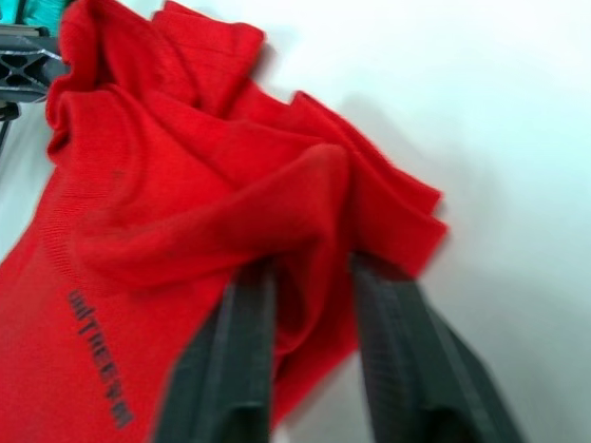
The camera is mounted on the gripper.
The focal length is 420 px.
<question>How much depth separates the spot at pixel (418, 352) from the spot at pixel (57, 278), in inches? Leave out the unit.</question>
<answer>3.8</answer>
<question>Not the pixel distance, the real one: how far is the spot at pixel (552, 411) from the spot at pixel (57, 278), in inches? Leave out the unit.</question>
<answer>6.4</answer>
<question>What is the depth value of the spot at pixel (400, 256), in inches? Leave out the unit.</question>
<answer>3.7</answer>
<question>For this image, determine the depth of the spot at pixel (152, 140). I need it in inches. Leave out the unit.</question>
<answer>5.9</answer>
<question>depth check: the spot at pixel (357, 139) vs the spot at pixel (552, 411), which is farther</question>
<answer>spot at pixel (357, 139)</answer>
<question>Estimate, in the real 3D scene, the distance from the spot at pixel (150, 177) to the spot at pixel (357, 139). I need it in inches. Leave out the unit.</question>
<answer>3.0</answer>
